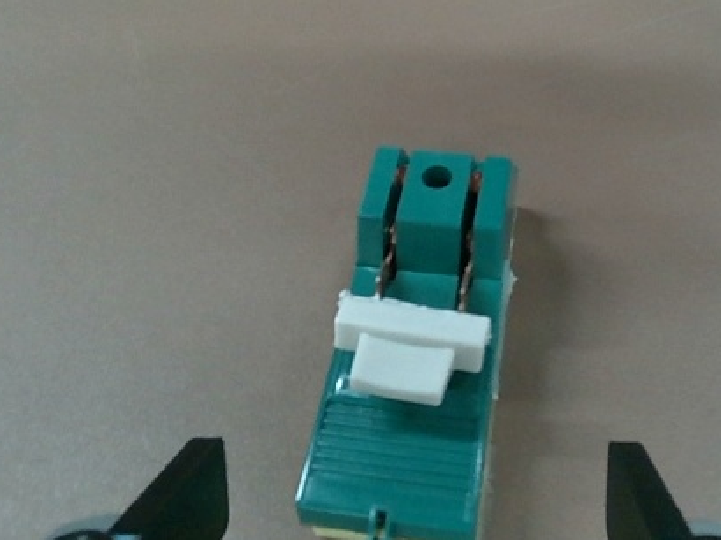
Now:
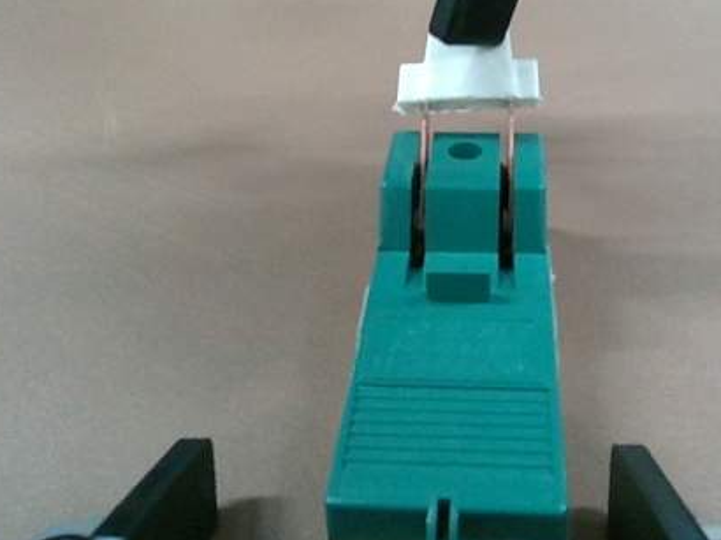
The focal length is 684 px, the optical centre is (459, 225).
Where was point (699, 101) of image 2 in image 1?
[706, 55]
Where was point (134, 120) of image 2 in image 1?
[154, 52]
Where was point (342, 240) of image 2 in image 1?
[339, 209]
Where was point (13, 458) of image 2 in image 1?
[68, 408]
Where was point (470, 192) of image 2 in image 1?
[434, 227]
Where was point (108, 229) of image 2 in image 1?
[134, 183]
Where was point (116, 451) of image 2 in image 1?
[147, 409]
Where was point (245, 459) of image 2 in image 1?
[247, 425]
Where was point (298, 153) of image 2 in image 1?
[305, 103]
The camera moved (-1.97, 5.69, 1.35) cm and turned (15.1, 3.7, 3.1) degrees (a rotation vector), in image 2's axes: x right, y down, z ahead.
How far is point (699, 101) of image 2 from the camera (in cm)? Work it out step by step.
Match in image 1: (706, 55)
Lens distortion: small
Without the rotation = (706, 55) rotated by (-15.1, -3.7, -3.1) degrees = (646, 229)
Parallax in y = 229 - 101 = 128 px
Pixels from centre = 229 - 225 = 4 px
Depth = (focal length · move down - pixels from centre · move ahead) / parallax = (684 · 5.69 - 4 · 1.35) / 128 = (3891.96 - 5.4) / 128 = 3886.56 / 128 = 30.4 cm
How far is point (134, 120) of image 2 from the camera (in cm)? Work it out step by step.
Match in image 1: (154, 52)
Lens distortion: small
Without the rotation = (154, 52) rotated by (-15.1, -3.7, -3.1) degrees = (105, 251)
Parallax in y = 251 - 120 = 131 px
Pixels from centre = 251 - 225 = 26 px
Depth = (focal length · move down - pixels from centre · move ahead) / parallax = (684 · 5.69 - 26 · 1.35) / 131 = (3891.96 - 35.1) / 131 = 3856.86 / 131 = 29.4 cm
